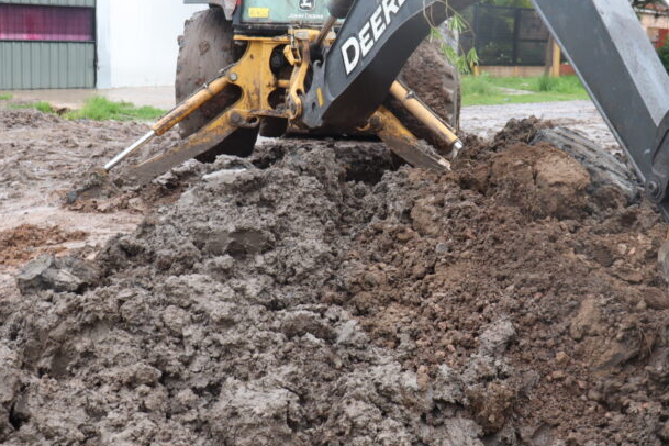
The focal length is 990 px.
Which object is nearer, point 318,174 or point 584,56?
point 584,56

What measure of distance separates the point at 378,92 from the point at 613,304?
2398mm

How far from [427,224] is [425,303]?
620mm

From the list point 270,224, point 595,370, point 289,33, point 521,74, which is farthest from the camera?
point 521,74

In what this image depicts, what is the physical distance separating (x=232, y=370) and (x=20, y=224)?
142 inches

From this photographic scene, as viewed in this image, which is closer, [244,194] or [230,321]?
[230,321]

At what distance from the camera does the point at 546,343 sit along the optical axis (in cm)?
365

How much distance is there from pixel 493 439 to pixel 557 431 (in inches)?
8.9

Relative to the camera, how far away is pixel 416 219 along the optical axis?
4693mm

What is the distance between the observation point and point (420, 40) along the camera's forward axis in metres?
4.86

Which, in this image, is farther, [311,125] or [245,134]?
[245,134]

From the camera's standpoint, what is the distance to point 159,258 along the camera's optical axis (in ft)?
14.9

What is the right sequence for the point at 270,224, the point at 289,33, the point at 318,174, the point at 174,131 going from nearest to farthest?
the point at 270,224 → the point at 318,174 → the point at 289,33 → the point at 174,131

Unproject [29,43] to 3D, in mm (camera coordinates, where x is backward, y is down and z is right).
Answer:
(-18345, -3273, -5533)

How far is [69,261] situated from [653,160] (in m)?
2.69

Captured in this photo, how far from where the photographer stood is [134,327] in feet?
12.9

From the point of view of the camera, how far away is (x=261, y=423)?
3381 mm

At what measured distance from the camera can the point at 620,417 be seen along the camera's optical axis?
3245mm

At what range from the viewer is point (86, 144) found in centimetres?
1027

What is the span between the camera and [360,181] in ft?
21.5

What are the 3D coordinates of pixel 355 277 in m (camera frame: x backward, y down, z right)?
(-4.38, 0.24, 0.09)

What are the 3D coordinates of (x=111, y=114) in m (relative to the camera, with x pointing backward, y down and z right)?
(-13.90, -1.50, -3.07)

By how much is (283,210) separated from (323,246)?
447 mm
